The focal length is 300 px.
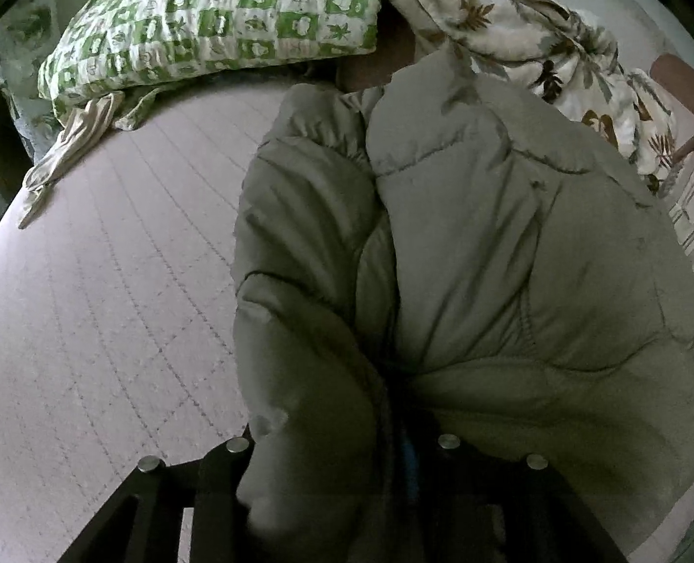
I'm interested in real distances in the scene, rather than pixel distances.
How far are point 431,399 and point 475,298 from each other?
4.0 centimetres

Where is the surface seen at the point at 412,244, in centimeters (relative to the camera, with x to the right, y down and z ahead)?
(2.5, -1.4, 11.1)

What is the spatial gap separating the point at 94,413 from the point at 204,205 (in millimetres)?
175

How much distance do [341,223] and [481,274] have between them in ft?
0.18

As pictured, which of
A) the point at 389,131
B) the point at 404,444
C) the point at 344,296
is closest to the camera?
the point at 404,444

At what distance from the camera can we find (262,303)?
0.284 ft

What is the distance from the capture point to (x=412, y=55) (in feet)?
1.08

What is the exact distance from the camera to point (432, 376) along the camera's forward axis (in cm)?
10.3

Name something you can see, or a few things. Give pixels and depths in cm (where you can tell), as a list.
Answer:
- bed [94, 317]: 15.2 cm
- grey puffer jacket [510, 269]

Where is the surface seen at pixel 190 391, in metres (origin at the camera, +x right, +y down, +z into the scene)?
(-0.085, 0.058, 0.138)

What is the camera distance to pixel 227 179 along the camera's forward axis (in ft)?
0.78

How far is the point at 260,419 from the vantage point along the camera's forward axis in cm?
6.8

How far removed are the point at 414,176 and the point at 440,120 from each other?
28 millimetres

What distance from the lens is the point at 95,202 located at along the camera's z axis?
0.697ft

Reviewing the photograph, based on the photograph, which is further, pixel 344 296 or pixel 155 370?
pixel 155 370

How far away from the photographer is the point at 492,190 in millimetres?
95

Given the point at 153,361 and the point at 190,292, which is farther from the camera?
the point at 190,292

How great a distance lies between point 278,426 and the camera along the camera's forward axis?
6.4cm
